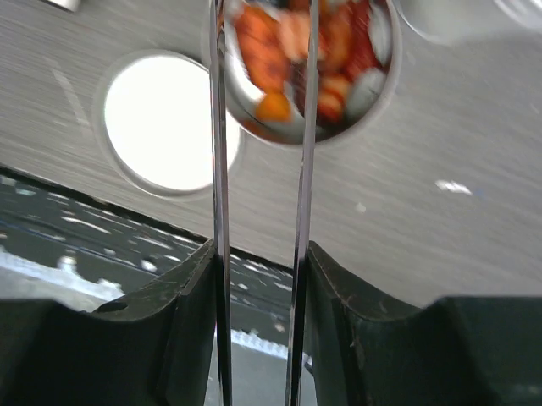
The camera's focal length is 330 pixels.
gripper lateral delta to the round white lid ... left by 102mm
the round white lid approach-axis distance ahead of gripper ... 192mm
